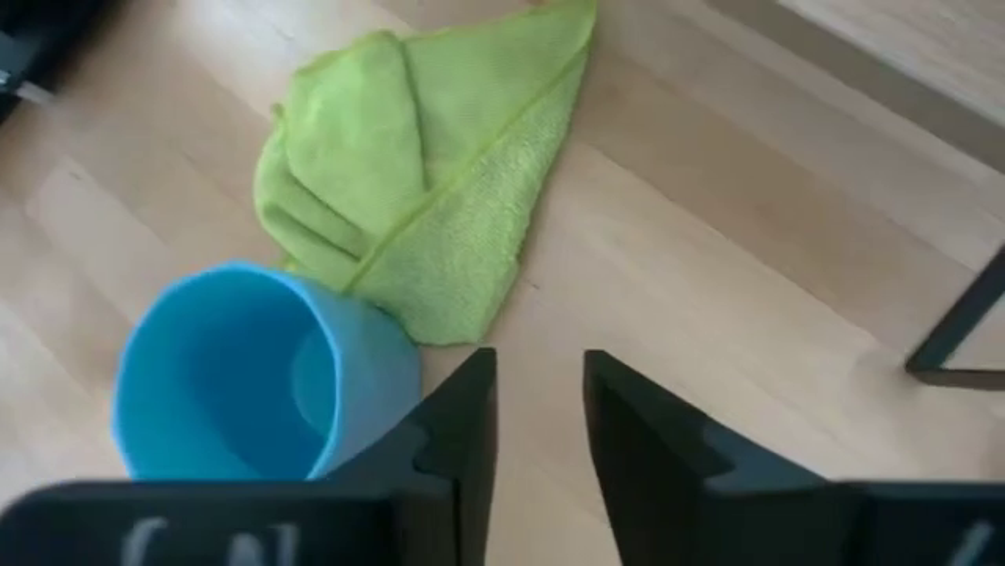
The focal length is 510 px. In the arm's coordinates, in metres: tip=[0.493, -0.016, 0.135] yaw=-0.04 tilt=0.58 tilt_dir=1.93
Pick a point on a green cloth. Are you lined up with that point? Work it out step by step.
Green cloth: at (426, 175)
Going straight down, the gripper lands at: (599, 371)
Offset right in the picture ≈ -0.080 m
Offset up in the picture ≈ 0.095 m
Picture right, in the arm's axes = (cos(yaw), sin(yaw)) = (cos(-0.04), sin(-0.04)) = (0.999, -0.040)
Picture up, in the arm's axes = (-sin(yaw), cos(yaw)) = (0.040, 0.999)
Move = offset right × picture right + offset up × picture up = -0.080 × (0.999, -0.040) + 0.095 × (0.040, 0.999) = (-0.076, 0.098) m
Target = tip + move = (0.493, -0.016) + (-0.076, 0.098) = (0.417, 0.082) m
Length of the move = √((-0.076)² + 0.098²) = 0.124 m
Lined up (within 0.02 m)? 0.124 ≥ 0.02, so no
